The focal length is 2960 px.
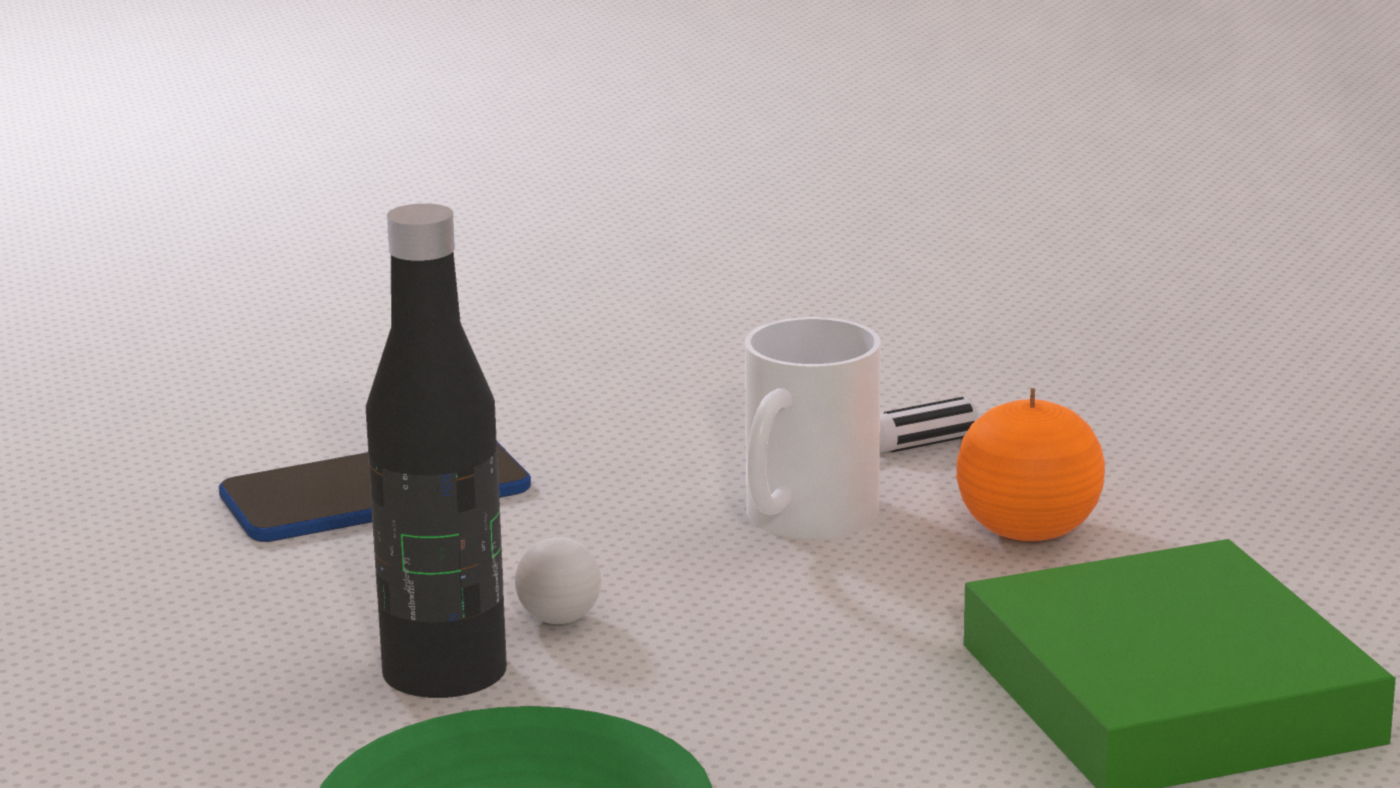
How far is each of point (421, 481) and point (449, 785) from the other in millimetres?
142

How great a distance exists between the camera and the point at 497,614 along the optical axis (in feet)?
4.599

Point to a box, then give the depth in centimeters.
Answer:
[1176, 666], 134.1 centimeters

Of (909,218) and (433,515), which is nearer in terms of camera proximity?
(433,515)

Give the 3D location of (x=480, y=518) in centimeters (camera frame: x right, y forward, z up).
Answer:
(-10.2, 137.4, -5.8)

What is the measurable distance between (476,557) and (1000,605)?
0.815 ft

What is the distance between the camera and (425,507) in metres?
1.360

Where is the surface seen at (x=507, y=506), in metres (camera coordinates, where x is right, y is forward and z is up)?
(-0.104, 1.600, -0.061)

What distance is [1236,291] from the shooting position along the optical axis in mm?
1890

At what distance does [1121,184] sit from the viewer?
209.3 centimetres

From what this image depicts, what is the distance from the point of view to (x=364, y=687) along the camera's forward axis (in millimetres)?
1409

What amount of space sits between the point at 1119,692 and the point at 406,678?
335mm

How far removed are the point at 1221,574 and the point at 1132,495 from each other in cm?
17.6

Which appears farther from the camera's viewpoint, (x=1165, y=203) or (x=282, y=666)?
(x=1165, y=203)

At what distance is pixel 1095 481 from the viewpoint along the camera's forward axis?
4.998 feet

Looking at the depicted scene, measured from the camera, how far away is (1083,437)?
152.2cm

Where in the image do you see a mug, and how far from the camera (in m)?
(812,427), 1.531 m

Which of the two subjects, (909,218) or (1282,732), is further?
(909,218)

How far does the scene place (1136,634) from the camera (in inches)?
53.97
